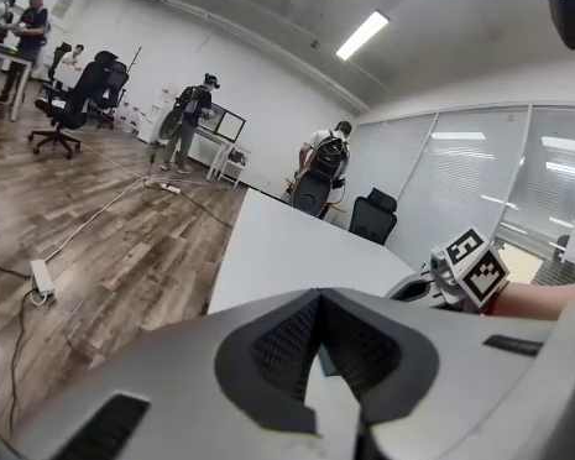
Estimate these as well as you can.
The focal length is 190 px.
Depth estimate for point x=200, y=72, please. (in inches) 108.8 in.
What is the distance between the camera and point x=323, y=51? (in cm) 277.5 cm.
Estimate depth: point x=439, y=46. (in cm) 137.0 cm.
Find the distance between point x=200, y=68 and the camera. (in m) 2.734 m.
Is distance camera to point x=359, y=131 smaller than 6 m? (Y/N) Y.
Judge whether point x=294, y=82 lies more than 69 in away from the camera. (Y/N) Y.
